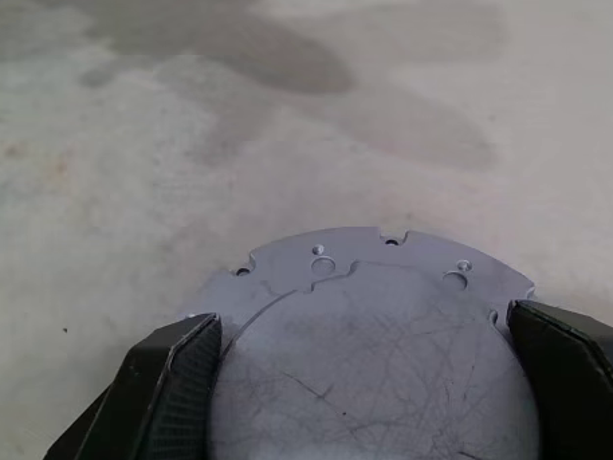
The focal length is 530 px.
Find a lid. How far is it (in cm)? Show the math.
Pixel: (365, 425)
Edge pixels: (210, 425), (536, 412)
Apparent span = √((536 - 210)² + (425 - 412)²) = 326 px
Physical span ≈ 5.5 cm
Depth = focal length × physical span / apparent span = 530 × 5.5 / 326 = 8.9 cm
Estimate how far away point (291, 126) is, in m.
0.166
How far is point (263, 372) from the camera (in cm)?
9.4
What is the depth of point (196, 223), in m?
0.142
